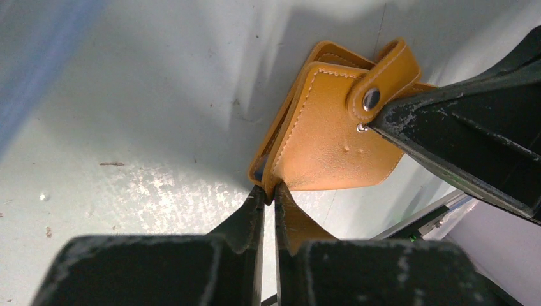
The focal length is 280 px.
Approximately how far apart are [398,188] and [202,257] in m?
0.273

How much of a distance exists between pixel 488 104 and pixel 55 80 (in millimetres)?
157

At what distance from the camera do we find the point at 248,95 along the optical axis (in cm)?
10.5

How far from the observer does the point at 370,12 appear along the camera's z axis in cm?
10.8

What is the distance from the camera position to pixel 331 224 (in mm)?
243

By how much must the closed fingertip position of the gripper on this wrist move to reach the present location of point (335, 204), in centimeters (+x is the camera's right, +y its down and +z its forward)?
(5.2, 2.2, 7.0)

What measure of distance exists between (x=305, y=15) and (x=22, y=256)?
136 mm

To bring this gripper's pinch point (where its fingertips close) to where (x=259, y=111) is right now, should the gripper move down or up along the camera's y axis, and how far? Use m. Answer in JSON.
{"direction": "up", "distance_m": 0.036}

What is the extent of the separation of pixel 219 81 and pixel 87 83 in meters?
0.039

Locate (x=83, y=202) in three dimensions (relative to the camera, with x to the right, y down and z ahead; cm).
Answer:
(-6.9, 1.8, 9.9)

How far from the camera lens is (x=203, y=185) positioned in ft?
0.414

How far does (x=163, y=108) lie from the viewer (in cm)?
9.1

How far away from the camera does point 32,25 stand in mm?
62

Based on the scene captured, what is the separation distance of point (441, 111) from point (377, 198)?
0.511 feet

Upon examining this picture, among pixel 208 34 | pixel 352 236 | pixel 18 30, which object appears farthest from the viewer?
pixel 352 236

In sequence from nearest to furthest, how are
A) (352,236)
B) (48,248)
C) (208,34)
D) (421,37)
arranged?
(208,34) → (48,248) → (421,37) → (352,236)

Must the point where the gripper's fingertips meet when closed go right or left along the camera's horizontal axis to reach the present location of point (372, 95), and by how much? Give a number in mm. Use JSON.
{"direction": "right", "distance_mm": 45}

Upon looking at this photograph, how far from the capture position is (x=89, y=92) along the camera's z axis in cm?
7.7

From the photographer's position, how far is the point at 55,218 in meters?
0.098

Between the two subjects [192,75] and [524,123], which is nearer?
[192,75]

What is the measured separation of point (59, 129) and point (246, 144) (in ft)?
0.218

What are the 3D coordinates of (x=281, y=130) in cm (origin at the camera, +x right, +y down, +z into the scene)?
(0.4, -1.0, 11.9)

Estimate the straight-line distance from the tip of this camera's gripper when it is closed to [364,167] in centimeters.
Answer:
5.9

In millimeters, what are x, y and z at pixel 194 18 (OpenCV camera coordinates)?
(-22, -38, 78)

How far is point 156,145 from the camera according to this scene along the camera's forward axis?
0.325 ft

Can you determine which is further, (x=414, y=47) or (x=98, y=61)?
(x=414, y=47)

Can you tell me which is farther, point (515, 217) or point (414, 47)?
point (515, 217)
